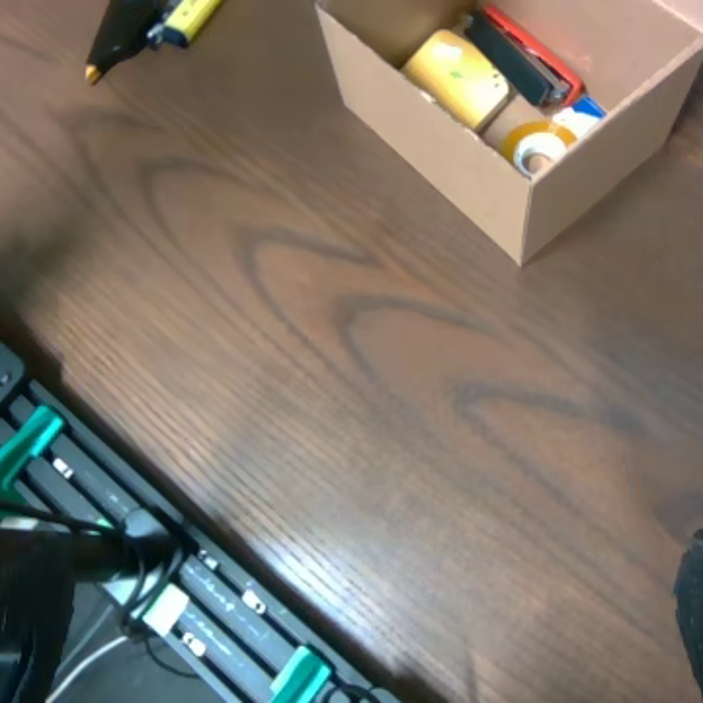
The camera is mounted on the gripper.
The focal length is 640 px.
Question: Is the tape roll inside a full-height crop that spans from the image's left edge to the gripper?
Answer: no

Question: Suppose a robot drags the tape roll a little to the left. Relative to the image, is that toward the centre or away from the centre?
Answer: toward the centre

